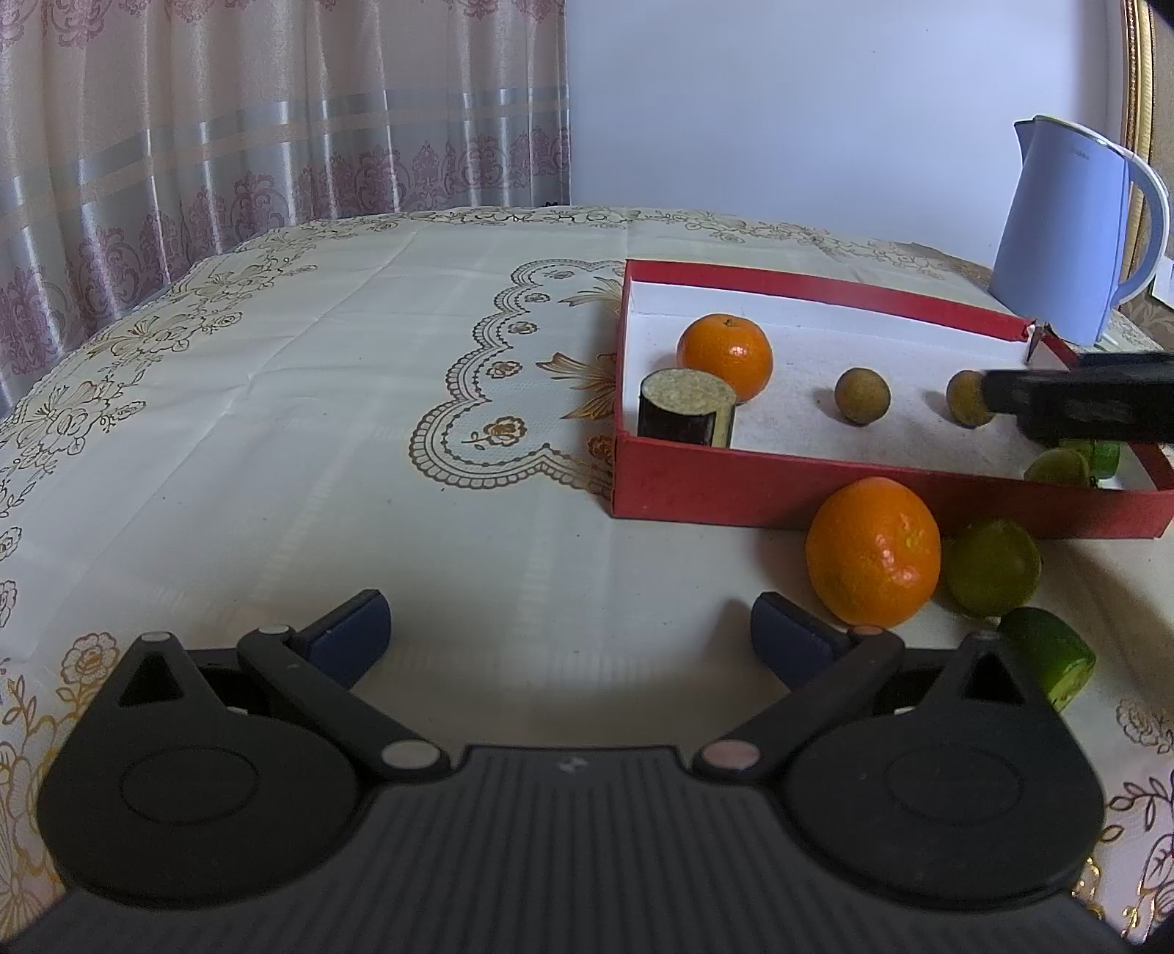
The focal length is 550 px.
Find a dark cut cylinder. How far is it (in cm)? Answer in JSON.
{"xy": [687, 405], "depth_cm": 17.7}
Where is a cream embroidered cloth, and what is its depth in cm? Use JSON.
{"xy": [352, 405], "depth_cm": 24.4}
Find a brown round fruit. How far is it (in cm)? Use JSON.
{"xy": [862, 392], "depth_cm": 21.8}
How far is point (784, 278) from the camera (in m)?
0.301
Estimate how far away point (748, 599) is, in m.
0.157
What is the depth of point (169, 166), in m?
0.507
